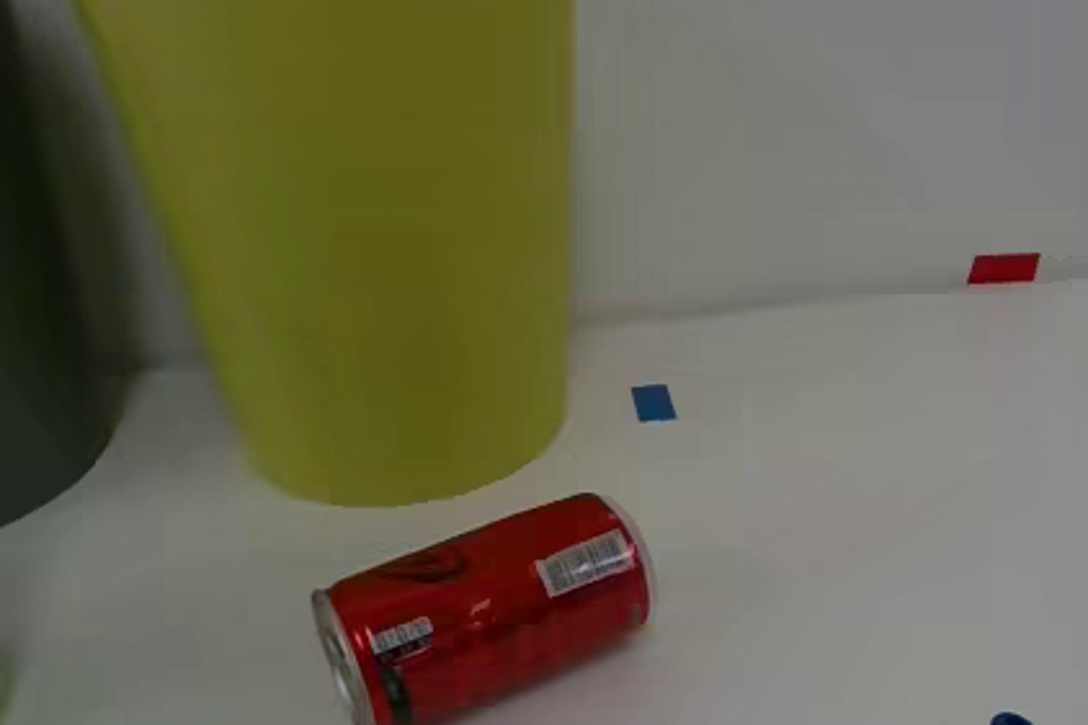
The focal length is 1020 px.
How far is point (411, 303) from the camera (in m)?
0.40
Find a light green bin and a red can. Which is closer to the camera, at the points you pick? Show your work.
Light green bin: pixel (362, 189), depth ≈ 36.5 cm
Red can: pixel (488, 615), depth ≈ 31.5 cm
Depths: 31.5 < 36.5
Answer: red can
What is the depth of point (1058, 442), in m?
0.47
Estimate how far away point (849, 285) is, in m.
0.62
